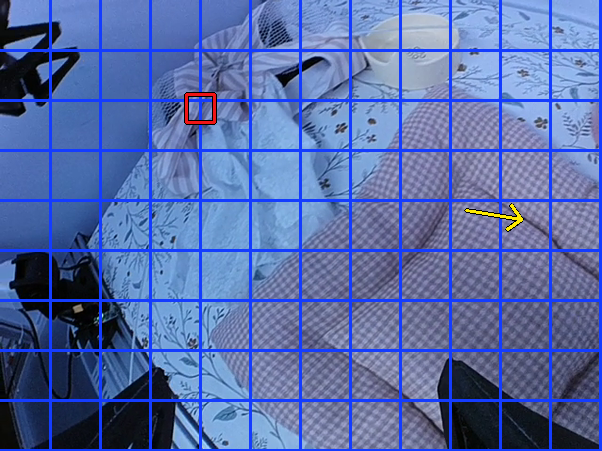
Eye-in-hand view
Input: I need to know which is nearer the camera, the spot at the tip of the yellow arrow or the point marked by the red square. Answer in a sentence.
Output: The spot at the tip of the yellow arrow is nearer.
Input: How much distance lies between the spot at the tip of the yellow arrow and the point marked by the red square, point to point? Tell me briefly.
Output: Looks like 418 millimetres.
